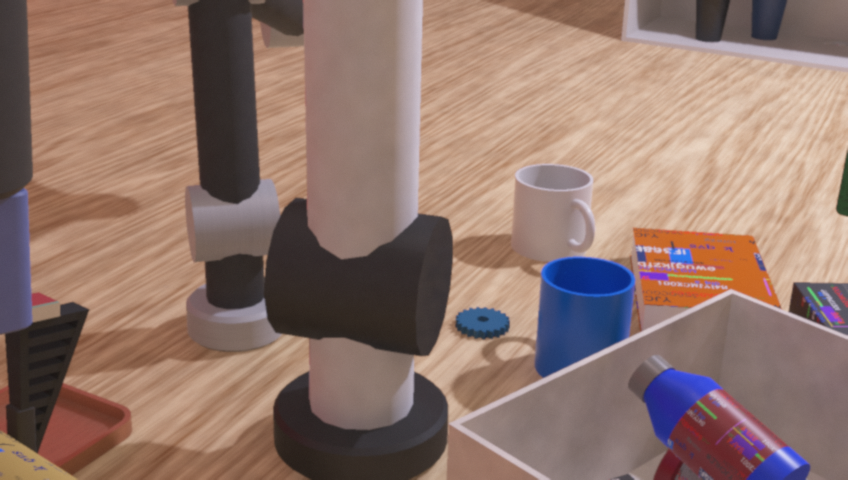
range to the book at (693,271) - 44 in.
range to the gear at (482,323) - 42 in.
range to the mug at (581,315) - 37 in.
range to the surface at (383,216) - 31 in.
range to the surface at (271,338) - 40 in.
